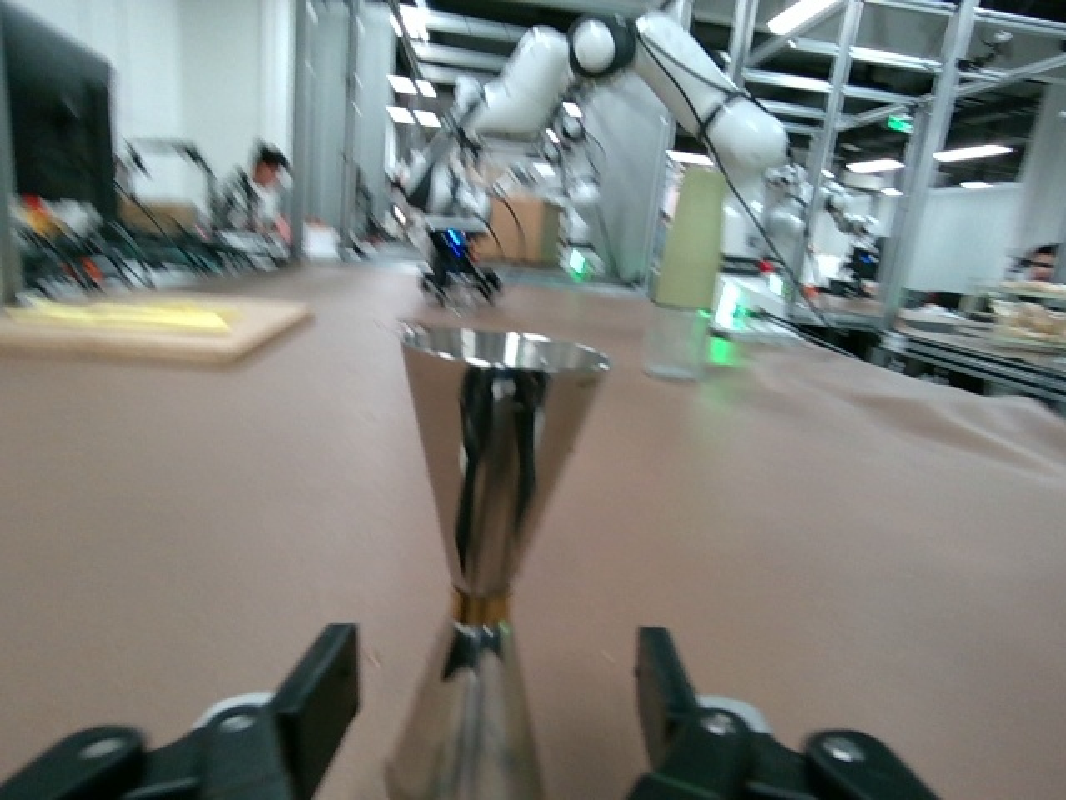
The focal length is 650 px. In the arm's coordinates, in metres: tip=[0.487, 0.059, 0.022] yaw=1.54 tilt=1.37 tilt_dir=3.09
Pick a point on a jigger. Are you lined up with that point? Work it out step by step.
Jigger: pixel (502, 399)
Spot straight below the gripper: (497, 651)
Gap right in the image: about -0.004 m
Gap up in the image: about 0.001 m
Image right, in the arm's axes = (cos(yaw), sin(yaw)) = (cos(1.54), sin(1.54)) = (0.031, 1.000)
Image up, in the arm's axes = (-sin(yaw), cos(yaw)) = (-1.000, 0.031)
Move = gap right * image right + gap up * image up = -0.004 * (0.031, 1.000) + 0.001 * (-1.000, 0.031) = (-0.001, -0.004) m
Target = tip + move = (0.487, 0.059) + (-0.001, -0.004) = (0.486, 0.055) m
Distance to move = sqrt((-0.001)^2 + (-0.004)^2) = 0.004 m
Lined up (within 0.02 m)? 0.004 < 0.02, so yes
